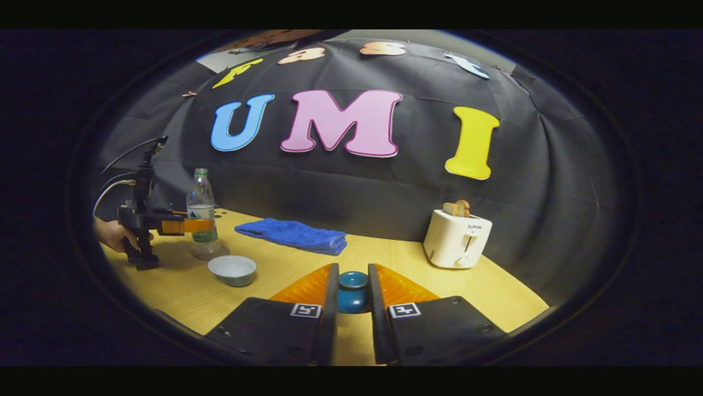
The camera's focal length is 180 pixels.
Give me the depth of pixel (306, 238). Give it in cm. 50.0 cm
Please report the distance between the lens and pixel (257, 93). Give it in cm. 55.4 cm
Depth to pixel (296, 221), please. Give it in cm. 63.4 cm
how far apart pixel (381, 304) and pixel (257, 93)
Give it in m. 0.900 m
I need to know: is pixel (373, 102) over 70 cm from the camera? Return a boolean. false
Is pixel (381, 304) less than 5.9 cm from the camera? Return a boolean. false
